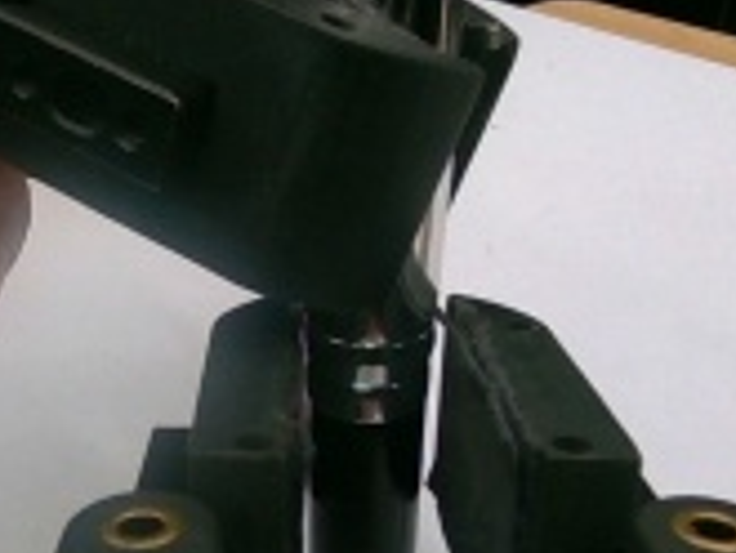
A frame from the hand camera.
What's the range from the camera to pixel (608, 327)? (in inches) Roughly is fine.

Depth: 11 inches.

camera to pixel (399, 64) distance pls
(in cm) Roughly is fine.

I'd say 8 centimetres.

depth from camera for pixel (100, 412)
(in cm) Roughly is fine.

About 26 centimetres.

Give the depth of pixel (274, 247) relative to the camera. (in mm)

The camera is 83 millimetres from pixel (274, 247).

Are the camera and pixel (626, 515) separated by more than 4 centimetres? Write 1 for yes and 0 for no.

1

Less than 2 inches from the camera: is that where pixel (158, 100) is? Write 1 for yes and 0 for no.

0

